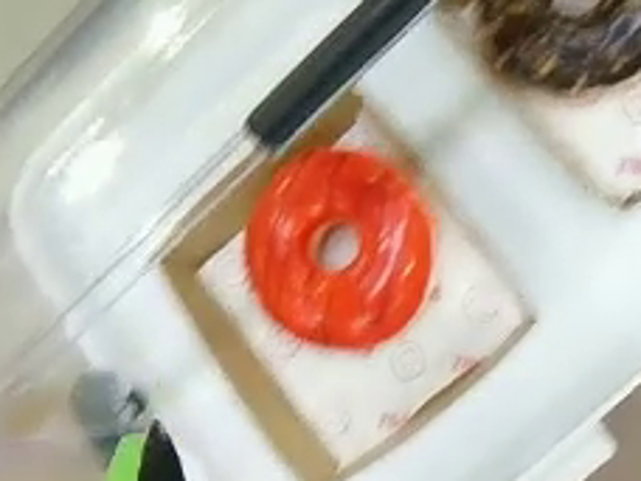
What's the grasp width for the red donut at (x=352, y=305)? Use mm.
85 mm

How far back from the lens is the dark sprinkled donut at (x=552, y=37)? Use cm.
44.2 cm

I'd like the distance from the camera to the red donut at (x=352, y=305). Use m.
0.441 m

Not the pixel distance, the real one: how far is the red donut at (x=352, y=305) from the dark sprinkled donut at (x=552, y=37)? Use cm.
14.6 cm

